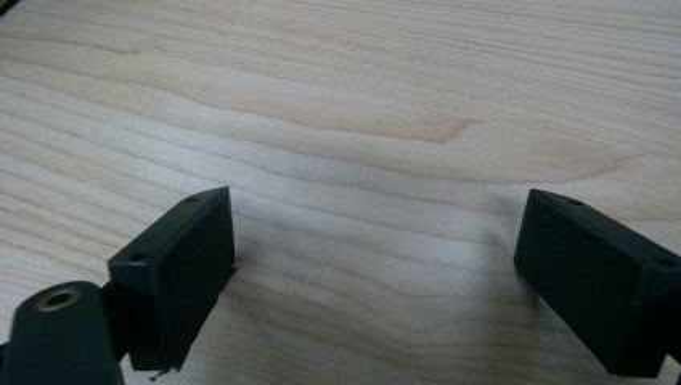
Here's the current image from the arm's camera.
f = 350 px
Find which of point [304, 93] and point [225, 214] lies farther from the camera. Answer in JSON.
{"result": "point [304, 93]"}
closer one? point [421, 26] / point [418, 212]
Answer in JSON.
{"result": "point [418, 212]"}
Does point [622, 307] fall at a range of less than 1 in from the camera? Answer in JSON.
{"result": false}
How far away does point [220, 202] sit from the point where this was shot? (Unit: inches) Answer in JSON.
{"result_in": 3.2}
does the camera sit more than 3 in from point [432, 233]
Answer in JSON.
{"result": true}
